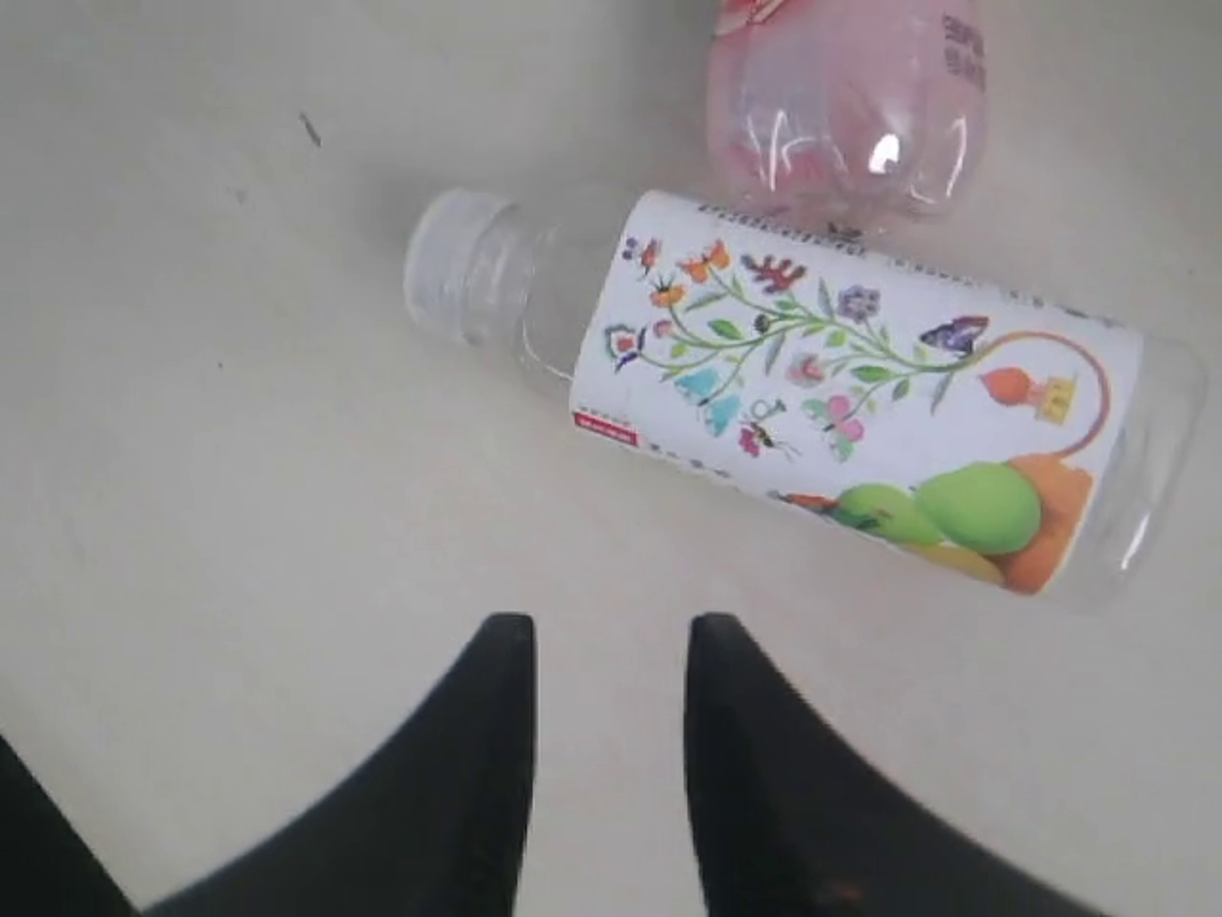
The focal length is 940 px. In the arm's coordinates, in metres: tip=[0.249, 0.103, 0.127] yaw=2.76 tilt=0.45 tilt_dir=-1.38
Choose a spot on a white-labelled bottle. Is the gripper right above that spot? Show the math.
White-labelled bottle: pixel (506, 276)
Spot straight below the gripper: (737, 553)
Error right in the image ≈ -0.056 m
Error up in the image ≈ 0.072 m
Image right, in the arm's axes = (cos(yaw), sin(yaw)) = (cos(2.76), sin(2.76)) = (-0.928, 0.372)
Image up, in the arm's axes = (-sin(yaw), cos(yaw)) = (-0.372, -0.928)
Move = error right × image right + error up × image up = -0.056 × (-0.928, 0.372) + 0.072 × (-0.372, -0.928) = (0.025, -0.088) m
Target = tip + move = (0.249, 0.103) + (0.025, -0.088) = (0.274, 0.015) m
Distance to move = √(0.025² + (-0.088)²) = 0.091 m
Lined up (within 0.02 m)? 0.091 ≥ 0.02, so no
